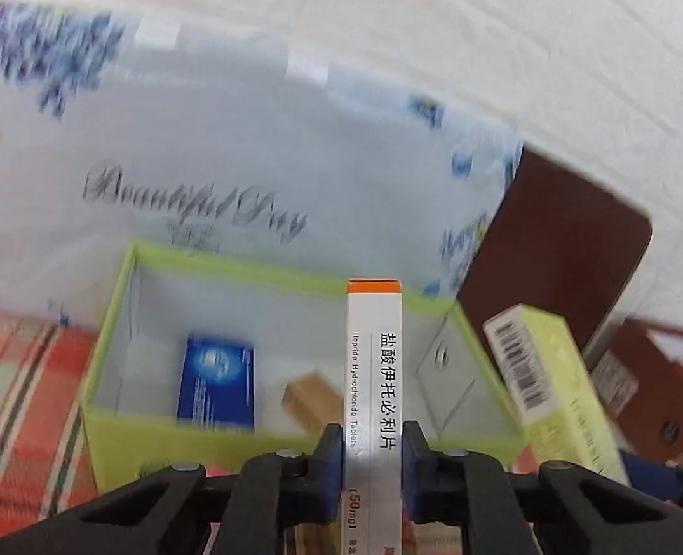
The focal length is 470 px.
Can you tell how far the surface at (483,262) is from the camera? Reply in plain English.
Maybe 41.9 centimeters.
How far is the surface at (115,64) from me, looking through this camera? Reply in plain English.
Roughly 27.4 centimeters from the viewpoint.
How far does the surface at (115,64) sit from the surface at (483,262)? Reply in plain English.
Somewhere around 34.5 centimeters.
92 centimeters: is the surface at (370,231) farther than that from the camera? Reply YES or NO.
NO.
How far away does the surface at (166,94) sit from the point where this was shot? Reply in plain English.
It's about 29.3 centimeters away.
The surface at (512,519) is less than 3 centimeters from camera, true? Reply YES or NO.
NO.
How far into the scene is the surface at (311,431), counting from the camera? Reply in plain English.
Estimated at 35.0 centimeters.
The surface at (497,117) — depth? Reply in plain English.
37.0 centimeters, roughly.
